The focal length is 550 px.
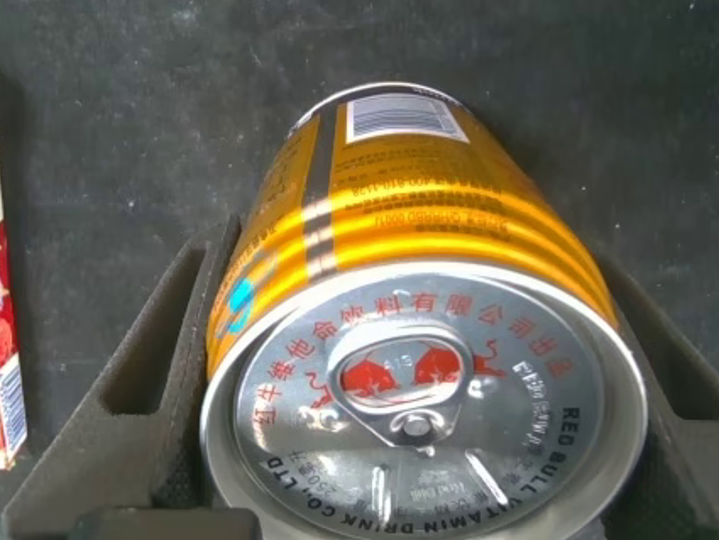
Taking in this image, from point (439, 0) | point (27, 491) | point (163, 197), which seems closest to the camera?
point (27, 491)

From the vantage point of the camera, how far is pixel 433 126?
111 millimetres

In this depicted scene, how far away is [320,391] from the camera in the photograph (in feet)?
0.269

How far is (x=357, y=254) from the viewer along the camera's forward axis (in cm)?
7.4

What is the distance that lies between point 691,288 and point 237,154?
0.129m

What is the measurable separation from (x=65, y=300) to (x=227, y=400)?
10.2 centimetres

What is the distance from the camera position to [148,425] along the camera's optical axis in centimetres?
7.9

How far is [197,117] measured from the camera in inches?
5.20

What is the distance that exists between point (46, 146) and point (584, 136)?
13.4 cm

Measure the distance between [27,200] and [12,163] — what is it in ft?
0.034

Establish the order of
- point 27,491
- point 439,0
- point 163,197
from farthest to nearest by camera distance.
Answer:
point 163,197, point 439,0, point 27,491

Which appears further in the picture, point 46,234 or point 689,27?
point 46,234

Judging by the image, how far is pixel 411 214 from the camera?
7.9 centimetres

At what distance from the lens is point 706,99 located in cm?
12.9

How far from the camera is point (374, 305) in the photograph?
7.6cm

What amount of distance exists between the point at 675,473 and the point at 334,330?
0.051 meters

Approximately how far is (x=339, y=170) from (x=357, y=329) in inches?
1.25

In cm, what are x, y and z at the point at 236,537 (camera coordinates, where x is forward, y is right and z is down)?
(6.4, -1.4, 3.1)

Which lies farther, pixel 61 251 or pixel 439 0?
pixel 61 251

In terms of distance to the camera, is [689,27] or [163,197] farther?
[163,197]

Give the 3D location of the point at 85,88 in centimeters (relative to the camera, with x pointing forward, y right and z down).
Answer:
(12.9, -6.5, -4.3)

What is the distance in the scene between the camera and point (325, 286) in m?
0.072

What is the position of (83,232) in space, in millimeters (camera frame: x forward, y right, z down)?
(148, -75, -10)
